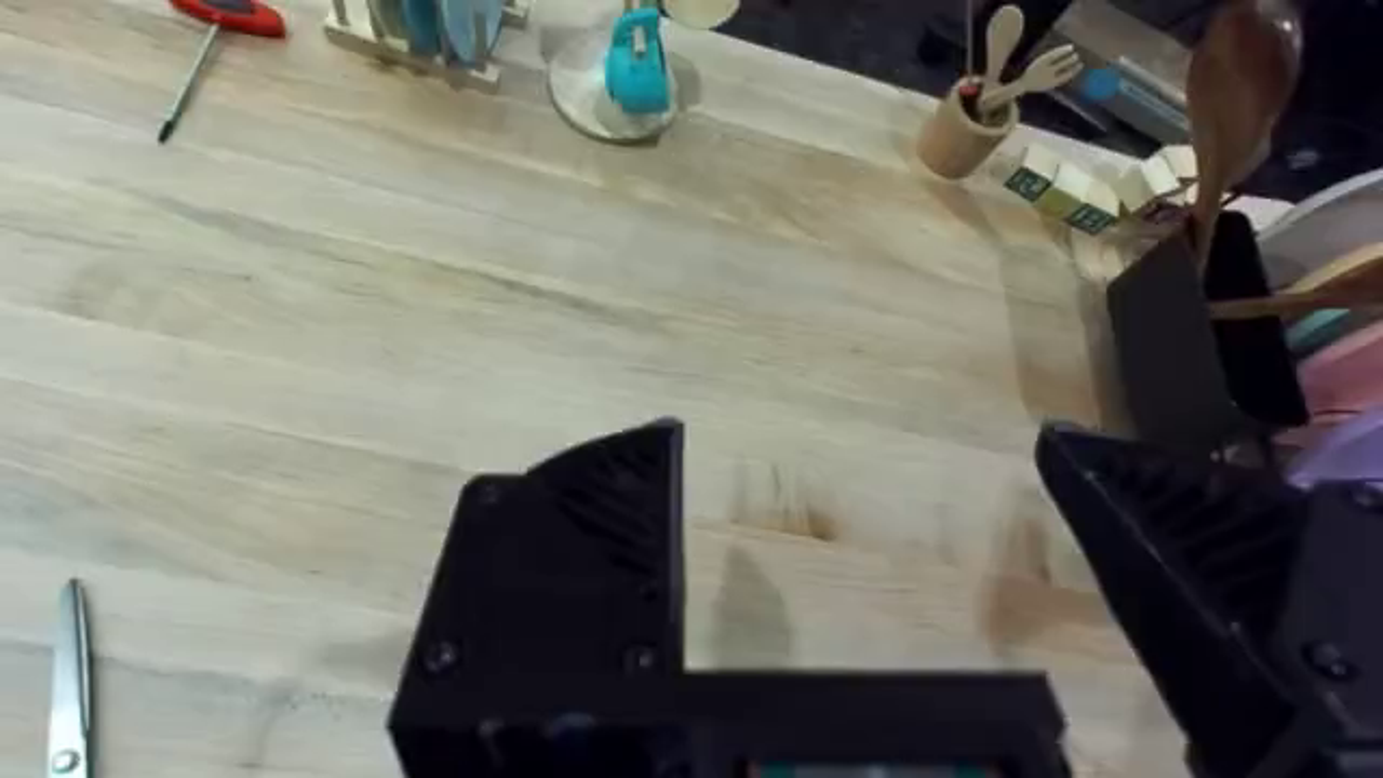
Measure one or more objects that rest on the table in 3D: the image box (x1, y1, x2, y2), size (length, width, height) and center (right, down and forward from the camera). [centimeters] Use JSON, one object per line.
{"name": "black utensil holder", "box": [1106, 212, 1307, 456], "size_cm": [15.4, 6.4, 12.6], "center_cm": [34.7, -2.4, 57.5]}

